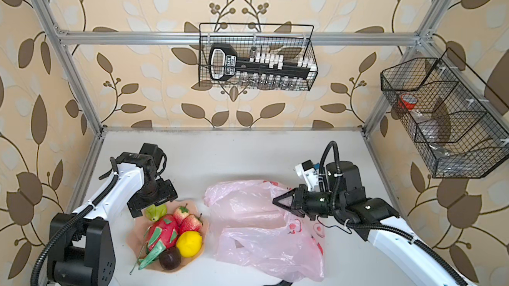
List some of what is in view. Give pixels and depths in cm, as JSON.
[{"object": "black socket set holder", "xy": [225, 64], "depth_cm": 85.5}, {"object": "dark purple mangosteen", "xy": [170, 258], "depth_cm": 78.4}, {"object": "yellow lemon", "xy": [189, 244], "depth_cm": 82.6}]
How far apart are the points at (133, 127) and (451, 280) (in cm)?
115.0
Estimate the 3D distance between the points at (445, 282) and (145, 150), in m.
0.650
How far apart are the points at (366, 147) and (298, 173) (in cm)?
58.4
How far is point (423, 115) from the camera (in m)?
0.839
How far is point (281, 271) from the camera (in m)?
0.801
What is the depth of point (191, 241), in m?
0.824
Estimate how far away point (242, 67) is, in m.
0.865
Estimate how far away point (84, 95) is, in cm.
111.6
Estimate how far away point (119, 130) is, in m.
1.231
